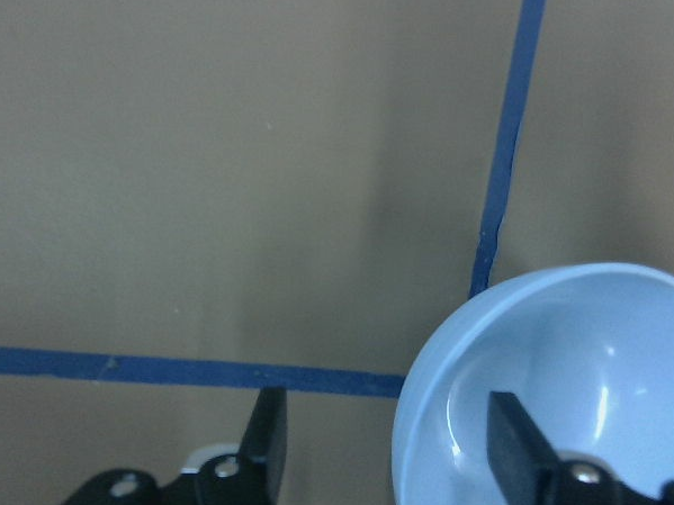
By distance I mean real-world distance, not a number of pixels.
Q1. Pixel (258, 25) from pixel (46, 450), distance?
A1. About 8.2 inches apart.

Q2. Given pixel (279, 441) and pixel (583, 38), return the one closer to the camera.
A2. Pixel (279, 441) is closer.

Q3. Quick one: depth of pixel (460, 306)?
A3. 9.5 inches.

